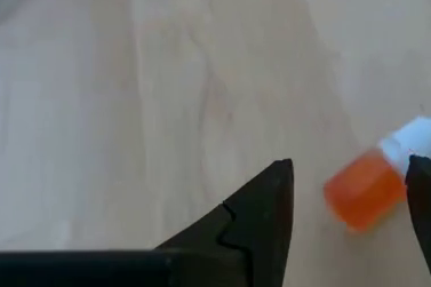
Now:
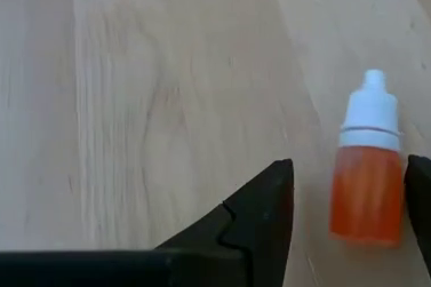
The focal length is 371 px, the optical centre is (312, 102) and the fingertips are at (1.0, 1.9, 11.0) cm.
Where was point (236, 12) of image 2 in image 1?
[273, 22]
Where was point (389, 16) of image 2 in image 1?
[411, 24]
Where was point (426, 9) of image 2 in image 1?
out of view
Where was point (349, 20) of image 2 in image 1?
[375, 28]
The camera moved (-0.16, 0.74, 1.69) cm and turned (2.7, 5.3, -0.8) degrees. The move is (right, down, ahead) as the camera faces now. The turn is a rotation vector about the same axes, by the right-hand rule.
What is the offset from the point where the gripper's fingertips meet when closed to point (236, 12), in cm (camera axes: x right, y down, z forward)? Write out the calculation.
Same point in image 1: (273, 22)
Lens distortion: small
With the camera's turn undone = (273, 22) rotated by (-2.7, -5.3, 0.8) degrees = (239, 38)
Parallax in y = 38 - 12 = 26 px
Pixels from centre = 38 - 102 = -64 px
Depth = (focal length * move down - pixels from centre * move ahead) / parallax = (371 * 0.74 - (-64) * 1.69) / 26 = (274.54 - (-108.16)) / 26 = 382.7 / 26 = 14.7 cm
Right of the camera = (x - centre x) * depth / focal length = (236 - 312) * 14.7 / 371 = -3.0 cm
Down from the camera = (y - centre y) * depth / focal length = (12 - 102) * 14.7 / 371 = -3.6 cm
Offset = (right, down, depth) - fingertips = (-3.0, -3.6, 14.7) - (1.0, 1.9, 11.0) = (-4.0, -5.5, 3.7) cm
Is that point where the fingertips would close? no
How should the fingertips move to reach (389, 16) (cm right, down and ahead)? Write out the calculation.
Same point in image 1: (411, 24)
Lens distortion: small
With the camera's turn undone = (411, 24) rotated by (-2.7, -5.3, 0.8) degrees = (375, 45)
Parallax in y = 45 - 16 = 29 px
Pixels from centre = 45 - 102 = -57 px
Depth = (focal length * move down - pixels from centre * move ahead) / parallax = (371 * 0.74 - (-57) * 1.69) / 29 = (274.54 - (-96.33)) / 29 = 370.87 / 29 = 12.8 cm
Right of the camera = (x - centre x) * depth / focal length = (389 - 312) * 12.8 / 371 = 2.7 cm
Down from the camera = (y - centre y) * depth / focal length = (16 - 102) * 12.8 / 371 = -3.0 cm
Offset = (right, down, depth) - fingertips = (2.7, -3.0, 12.8) - (1.0, 1.9, 11.0) = (1.7, -4.9, 1.8) cm
Is that point where the fingertips would close? no
